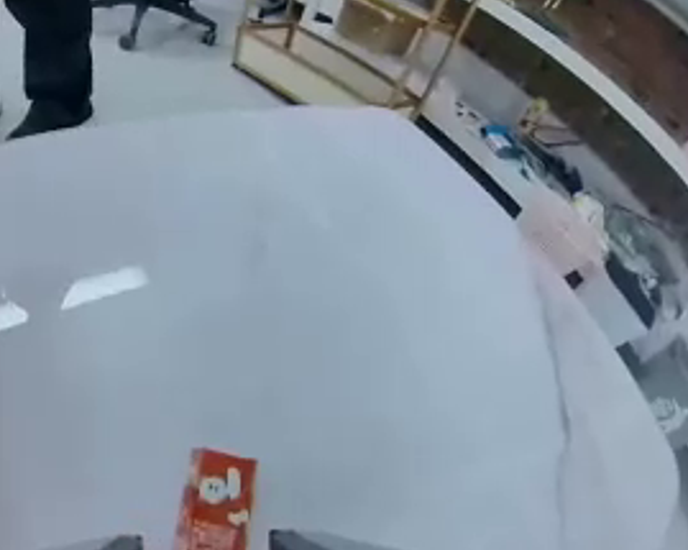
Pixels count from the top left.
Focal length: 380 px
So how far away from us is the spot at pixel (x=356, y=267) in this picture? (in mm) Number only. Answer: 253
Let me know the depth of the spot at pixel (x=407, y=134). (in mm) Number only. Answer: 434
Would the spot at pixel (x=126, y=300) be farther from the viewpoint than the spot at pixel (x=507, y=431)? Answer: No.
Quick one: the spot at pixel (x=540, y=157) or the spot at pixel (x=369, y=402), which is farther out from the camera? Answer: spot at pixel (x=540, y=157)
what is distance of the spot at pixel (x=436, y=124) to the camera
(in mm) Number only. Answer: 1467
